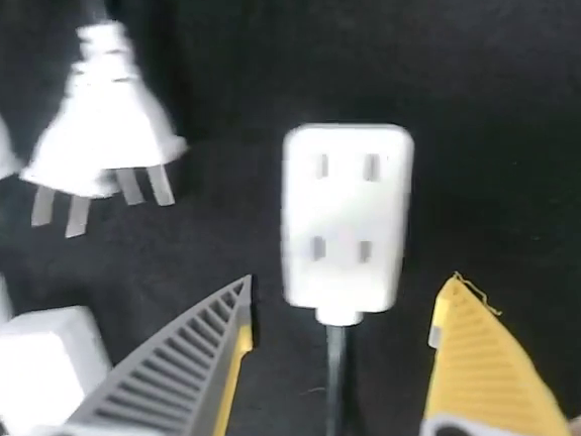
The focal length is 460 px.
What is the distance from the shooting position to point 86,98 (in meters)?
0.136

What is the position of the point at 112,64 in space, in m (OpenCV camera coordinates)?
(-0.050, -0.043, 0.129)

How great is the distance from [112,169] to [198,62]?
43mm

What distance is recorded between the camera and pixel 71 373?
146 mm

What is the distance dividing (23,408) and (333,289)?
11.5 centimetres

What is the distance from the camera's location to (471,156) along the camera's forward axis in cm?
13.1

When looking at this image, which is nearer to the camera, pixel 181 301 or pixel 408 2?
pixel 408 2

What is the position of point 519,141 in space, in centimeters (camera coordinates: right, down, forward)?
(6.3, -2.1, 12.8)

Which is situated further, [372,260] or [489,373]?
[372,260]

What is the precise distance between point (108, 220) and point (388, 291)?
96 millimetres

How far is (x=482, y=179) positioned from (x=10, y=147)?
15.2cm

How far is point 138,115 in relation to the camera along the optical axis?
0.133 m

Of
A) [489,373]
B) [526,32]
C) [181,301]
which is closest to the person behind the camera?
[489,373]

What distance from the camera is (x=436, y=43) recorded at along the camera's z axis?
12.7 centimetres

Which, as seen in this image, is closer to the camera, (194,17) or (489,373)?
(489,373)

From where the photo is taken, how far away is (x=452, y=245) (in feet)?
0.450

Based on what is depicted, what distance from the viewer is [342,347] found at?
0.147 meters

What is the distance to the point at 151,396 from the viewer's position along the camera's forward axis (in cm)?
8.4

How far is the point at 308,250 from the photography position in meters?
0.125

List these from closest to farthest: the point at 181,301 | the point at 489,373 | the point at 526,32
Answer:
1. the point at 489,373
2. the point at 526,32
3. the point at 181,301

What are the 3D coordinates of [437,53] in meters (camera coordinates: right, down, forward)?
(0.040, -0.045, 0.128)

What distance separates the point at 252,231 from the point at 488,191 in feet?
0.234

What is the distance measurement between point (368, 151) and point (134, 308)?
0.327ft
